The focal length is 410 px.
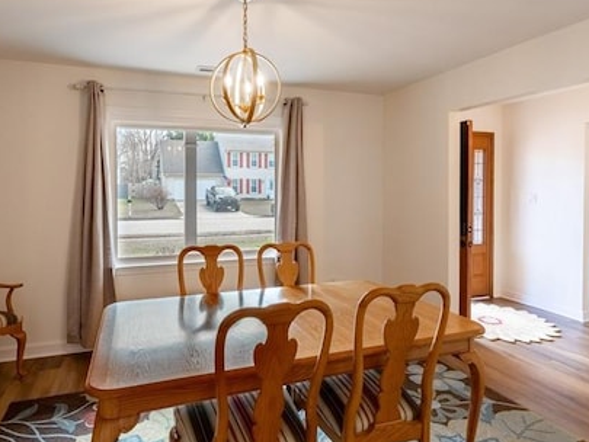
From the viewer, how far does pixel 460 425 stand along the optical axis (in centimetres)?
261

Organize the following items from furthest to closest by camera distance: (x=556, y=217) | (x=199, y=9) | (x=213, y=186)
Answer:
(x=556, y=217) > (x=213, y=186) > (x=199, y=9)

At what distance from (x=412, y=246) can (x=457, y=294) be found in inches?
26.0

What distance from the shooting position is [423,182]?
4.07 meters

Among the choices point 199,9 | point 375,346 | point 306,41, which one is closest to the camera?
point 375,346

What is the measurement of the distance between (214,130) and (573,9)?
2.91 meters

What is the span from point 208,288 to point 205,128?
186 cm

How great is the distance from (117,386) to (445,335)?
1.41 meters

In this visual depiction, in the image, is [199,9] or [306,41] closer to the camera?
[199,9]

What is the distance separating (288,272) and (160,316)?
3.36 feet

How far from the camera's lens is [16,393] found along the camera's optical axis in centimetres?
286

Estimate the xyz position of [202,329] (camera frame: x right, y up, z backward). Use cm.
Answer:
(-44, -51, -199)

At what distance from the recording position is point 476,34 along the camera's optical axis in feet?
9.17

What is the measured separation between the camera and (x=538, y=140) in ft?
16.5

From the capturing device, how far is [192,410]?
179 centimetres

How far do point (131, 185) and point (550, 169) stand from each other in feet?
15.3

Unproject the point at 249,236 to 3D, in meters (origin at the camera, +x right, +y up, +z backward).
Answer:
(-0.48, -0.15, -4.29)

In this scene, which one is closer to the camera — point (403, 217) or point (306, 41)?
point (306, 41)

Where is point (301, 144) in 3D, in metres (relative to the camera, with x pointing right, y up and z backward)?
(0.06, 0.79, -4.16)

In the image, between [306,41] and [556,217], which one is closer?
[306,41]

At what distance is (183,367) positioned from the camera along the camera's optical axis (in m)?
1.57

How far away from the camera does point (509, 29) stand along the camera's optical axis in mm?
2727

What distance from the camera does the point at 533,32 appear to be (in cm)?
279
